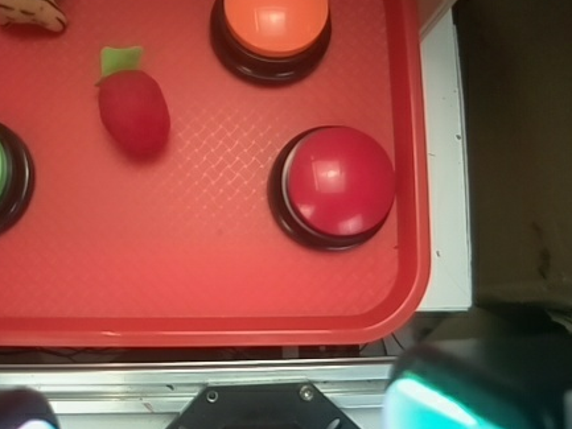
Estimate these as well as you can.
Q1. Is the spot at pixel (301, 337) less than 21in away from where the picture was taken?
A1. Yes.

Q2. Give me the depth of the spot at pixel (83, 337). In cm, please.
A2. About 26.2cm from the camera.

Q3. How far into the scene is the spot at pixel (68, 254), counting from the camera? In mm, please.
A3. The camera is 273mm from the spot at pixel (68, 254).

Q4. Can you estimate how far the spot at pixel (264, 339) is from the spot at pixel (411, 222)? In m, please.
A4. Roughly 0.126m in a straight line.

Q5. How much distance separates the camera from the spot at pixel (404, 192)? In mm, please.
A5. Estimated at 313mm.

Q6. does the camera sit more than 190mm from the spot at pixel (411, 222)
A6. Yes.

